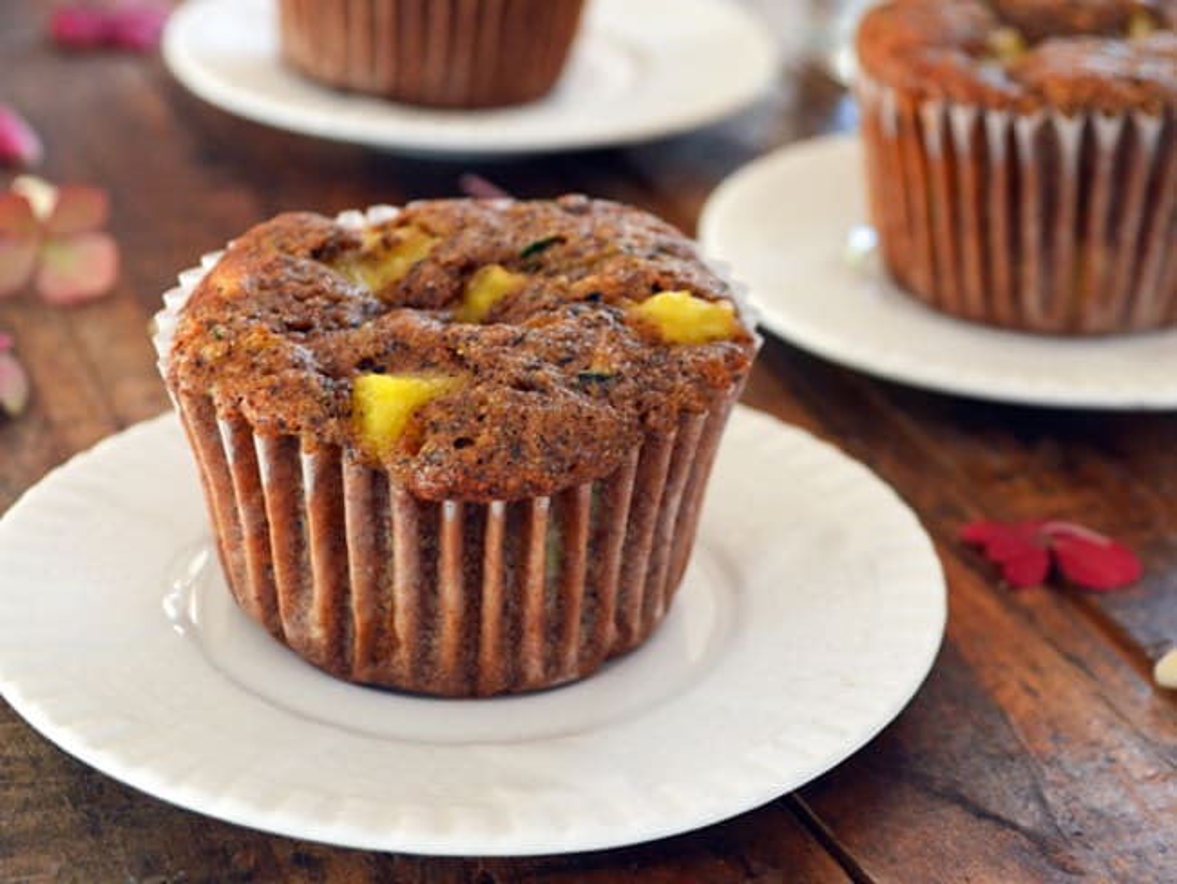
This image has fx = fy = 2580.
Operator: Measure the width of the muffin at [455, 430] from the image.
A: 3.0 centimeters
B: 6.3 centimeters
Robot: B
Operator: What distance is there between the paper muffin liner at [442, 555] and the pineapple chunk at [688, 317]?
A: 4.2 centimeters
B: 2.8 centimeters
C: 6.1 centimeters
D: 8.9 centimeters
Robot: A
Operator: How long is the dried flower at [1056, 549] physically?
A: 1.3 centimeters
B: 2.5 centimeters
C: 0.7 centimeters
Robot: B
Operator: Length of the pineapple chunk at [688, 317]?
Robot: 1.3 centimeters
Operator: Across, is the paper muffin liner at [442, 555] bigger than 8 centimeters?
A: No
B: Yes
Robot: A
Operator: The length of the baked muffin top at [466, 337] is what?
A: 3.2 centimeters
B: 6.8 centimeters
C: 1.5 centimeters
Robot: B
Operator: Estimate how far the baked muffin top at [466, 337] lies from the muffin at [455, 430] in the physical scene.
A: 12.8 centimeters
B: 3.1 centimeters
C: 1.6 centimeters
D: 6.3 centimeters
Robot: C
